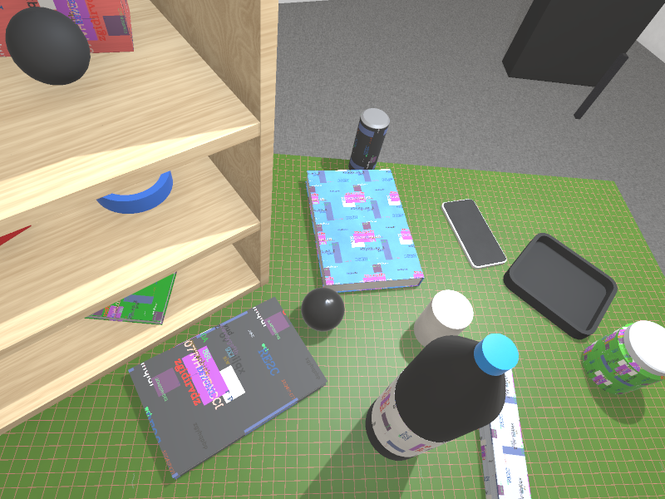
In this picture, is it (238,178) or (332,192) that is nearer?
(238,178)

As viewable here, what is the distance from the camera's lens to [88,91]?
391 mm

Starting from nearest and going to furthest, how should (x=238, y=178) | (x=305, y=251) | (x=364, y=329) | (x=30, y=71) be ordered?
(x=30, y=71), (x=238, y=178), (x=364, y=329), (x=305, y=251)

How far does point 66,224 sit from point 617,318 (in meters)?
0.869

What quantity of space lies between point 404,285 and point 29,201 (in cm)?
54.2

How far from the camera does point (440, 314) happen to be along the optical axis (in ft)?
1.966

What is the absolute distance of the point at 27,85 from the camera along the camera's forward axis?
1.260ft

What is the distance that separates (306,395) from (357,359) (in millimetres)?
94

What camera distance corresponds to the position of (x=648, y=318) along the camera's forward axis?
755 mm

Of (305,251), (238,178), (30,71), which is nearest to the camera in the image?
(30,71)

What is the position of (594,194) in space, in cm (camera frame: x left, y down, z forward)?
(-57.3, -12.1, 91.6)

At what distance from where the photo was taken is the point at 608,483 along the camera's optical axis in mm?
591

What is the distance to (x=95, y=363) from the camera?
0.565 m

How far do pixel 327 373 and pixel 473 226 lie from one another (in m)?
0.403

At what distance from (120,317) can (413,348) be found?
43.6 cm

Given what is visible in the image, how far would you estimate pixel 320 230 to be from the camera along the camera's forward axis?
2.362ft

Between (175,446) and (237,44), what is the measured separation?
1.531ft

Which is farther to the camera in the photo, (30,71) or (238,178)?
(238,178)

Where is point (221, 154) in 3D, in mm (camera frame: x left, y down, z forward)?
(141, -121, 533)

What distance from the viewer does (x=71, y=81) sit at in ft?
1.237

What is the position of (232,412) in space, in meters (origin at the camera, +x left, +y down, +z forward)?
(0.132, 0.215, 0.555)

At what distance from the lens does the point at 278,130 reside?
2.126 meters
